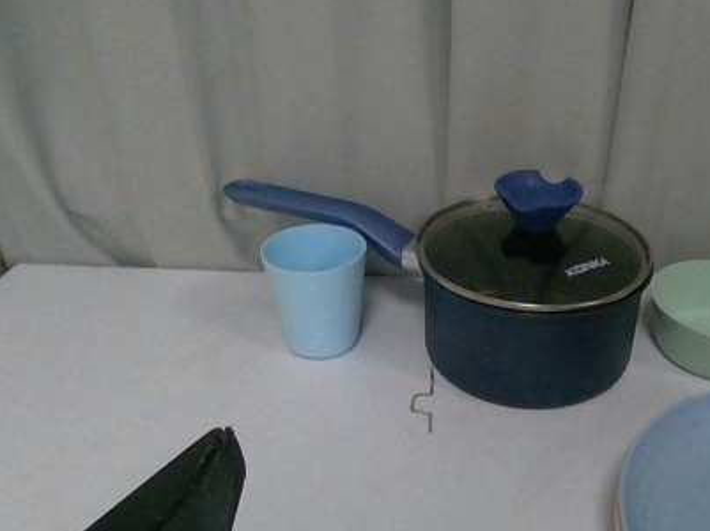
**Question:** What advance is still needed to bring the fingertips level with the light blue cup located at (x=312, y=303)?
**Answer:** 352 millimetres ahead.

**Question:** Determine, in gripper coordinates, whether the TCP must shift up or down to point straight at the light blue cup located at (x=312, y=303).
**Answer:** Shift down.

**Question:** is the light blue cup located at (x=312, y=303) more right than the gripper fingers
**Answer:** nope

